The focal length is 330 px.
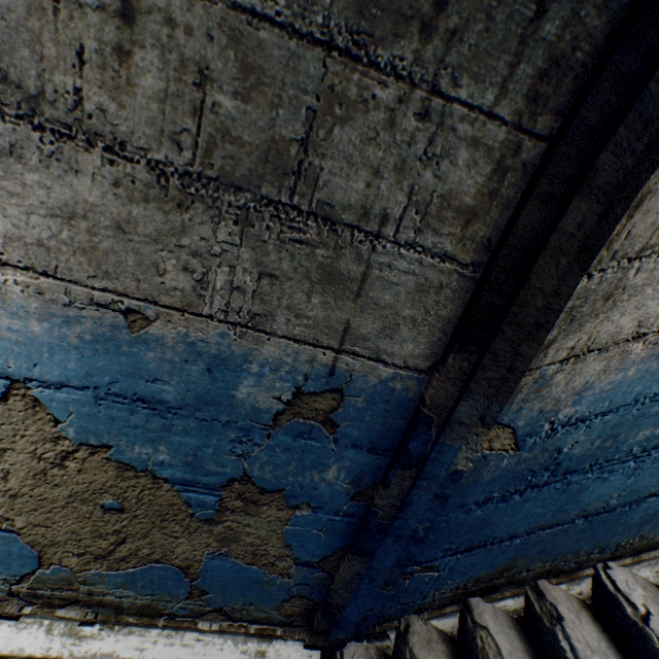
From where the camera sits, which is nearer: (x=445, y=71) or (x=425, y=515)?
(x=445, y=71)

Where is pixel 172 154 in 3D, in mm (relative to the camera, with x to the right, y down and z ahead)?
(-361, -401, 757)

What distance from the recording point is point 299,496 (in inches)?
47.3

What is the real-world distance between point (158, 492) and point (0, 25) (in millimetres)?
1269

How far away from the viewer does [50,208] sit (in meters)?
0.78

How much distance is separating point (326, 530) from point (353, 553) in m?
0.14

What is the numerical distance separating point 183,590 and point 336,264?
4.85ft

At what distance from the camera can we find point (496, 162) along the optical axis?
802mm

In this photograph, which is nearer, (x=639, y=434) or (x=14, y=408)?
(x=14, y=408)

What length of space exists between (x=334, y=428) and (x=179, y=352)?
21.2 inches

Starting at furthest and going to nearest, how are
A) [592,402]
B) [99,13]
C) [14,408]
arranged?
[592,402] → [14,408] → [99,13]

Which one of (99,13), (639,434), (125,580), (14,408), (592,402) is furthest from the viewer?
(125,580)

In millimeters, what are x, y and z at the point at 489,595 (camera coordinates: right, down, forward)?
(741, 1232, 1525)

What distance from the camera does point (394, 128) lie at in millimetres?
759

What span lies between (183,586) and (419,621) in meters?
1.07

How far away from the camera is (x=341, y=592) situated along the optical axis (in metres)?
1.38

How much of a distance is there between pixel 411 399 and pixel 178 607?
4.45ft

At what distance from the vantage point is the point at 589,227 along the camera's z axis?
32.2 inches

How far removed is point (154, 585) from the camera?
133cm

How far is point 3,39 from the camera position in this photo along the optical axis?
2.15 feet

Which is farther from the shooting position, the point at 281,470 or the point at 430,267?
the point at 281,470

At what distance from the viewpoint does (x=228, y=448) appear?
1.09 m

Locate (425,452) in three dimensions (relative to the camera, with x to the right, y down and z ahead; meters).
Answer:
(0.32, 0.42, 1.11)
